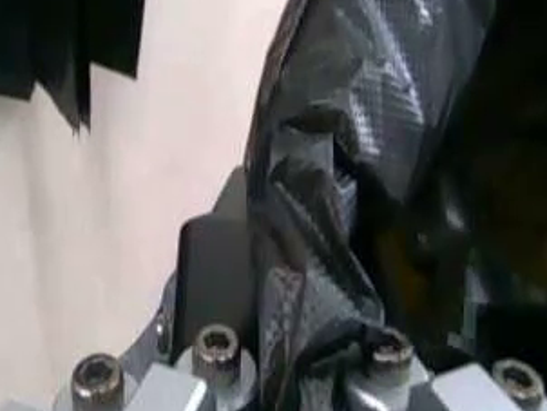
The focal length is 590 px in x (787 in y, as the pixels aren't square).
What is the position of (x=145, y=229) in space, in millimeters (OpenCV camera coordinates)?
(-119, 16, 535)

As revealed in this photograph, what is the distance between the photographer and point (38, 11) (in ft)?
1.196

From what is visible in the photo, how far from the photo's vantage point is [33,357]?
1.633 ft

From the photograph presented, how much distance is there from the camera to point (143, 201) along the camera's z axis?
1.724 feet

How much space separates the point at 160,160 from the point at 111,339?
5.47 inches

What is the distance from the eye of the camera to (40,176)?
17.86 inches

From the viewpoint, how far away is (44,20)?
35.8 cm

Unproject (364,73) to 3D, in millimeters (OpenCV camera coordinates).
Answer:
(17, -19, 113)

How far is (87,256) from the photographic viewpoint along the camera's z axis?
50.5cm

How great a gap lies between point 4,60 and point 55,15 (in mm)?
74

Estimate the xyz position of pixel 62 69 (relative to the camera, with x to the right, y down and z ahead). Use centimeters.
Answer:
(-12.8, -6.2, 34.6)

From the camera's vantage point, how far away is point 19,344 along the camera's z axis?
1.592ft

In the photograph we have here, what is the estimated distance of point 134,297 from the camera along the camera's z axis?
0.553 m

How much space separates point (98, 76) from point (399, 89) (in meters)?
0.389

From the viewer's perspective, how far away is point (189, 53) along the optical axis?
50.6 centimetres

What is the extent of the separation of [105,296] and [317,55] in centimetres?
45.3
